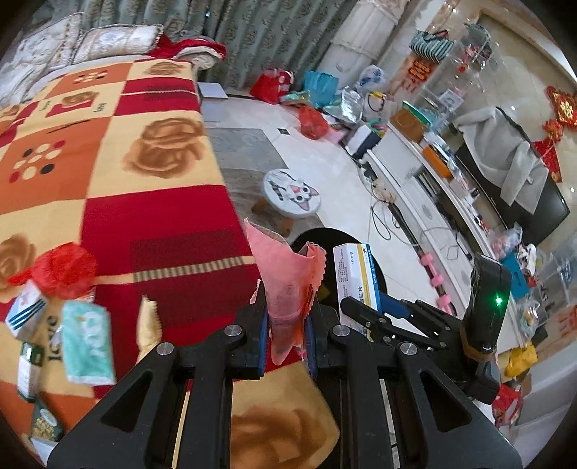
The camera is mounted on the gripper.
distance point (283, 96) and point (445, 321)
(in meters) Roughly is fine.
2.19
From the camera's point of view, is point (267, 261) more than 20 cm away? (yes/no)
No
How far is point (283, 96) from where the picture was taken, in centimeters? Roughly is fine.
183
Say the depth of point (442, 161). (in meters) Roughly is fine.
1.11
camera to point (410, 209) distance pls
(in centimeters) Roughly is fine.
141
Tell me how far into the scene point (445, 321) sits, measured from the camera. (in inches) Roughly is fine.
7
